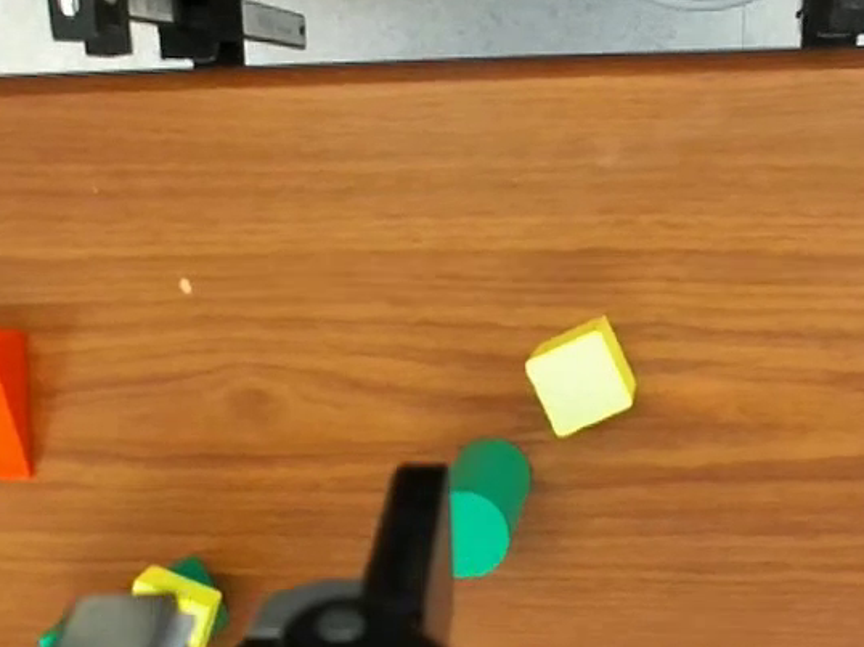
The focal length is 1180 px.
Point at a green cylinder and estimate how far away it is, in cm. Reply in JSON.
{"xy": [487, 477], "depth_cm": 40.4}
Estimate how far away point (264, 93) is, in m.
0.423
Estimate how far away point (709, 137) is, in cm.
40.8
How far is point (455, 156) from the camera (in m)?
0.421
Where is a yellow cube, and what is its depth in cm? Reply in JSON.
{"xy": [580, 373], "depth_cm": 40.5}
